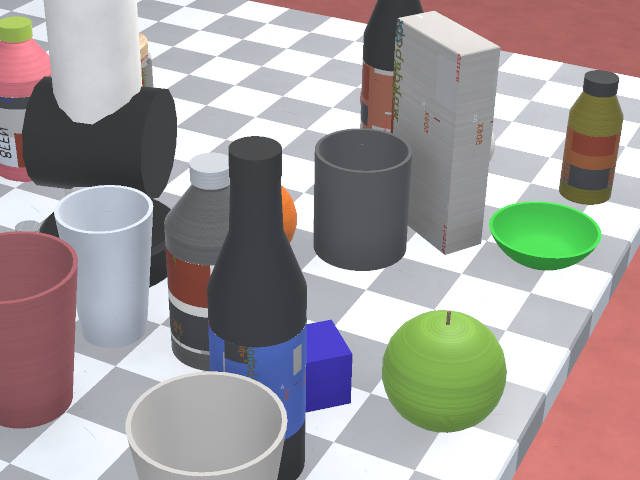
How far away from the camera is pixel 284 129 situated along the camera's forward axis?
121.7 cm

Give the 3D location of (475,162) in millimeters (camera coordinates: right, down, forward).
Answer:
(127, -63, 982)

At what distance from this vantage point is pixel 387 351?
807mm

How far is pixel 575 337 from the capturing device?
918 millimetres

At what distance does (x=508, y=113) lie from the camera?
1.258 m

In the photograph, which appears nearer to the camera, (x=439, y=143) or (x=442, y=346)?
(x=442, y=346)

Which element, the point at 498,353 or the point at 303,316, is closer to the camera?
the point at 303,316

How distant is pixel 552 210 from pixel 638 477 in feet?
2.577

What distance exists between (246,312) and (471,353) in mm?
167

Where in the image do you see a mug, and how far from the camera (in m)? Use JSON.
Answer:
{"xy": [361, 199], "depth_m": 0.957}

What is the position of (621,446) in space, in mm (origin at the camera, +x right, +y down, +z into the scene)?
(438, 300, 1747)

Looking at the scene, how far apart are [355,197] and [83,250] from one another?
0.750ft

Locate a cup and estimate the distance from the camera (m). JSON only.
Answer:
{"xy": [109, 260], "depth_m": 0.848}

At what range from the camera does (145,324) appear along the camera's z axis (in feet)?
2.979

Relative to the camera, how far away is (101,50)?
870 millimetres

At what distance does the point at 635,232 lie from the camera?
1055 mm

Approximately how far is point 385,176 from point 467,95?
90 millimetres

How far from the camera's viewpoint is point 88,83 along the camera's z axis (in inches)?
34.69

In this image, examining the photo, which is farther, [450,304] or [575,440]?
[575,440]
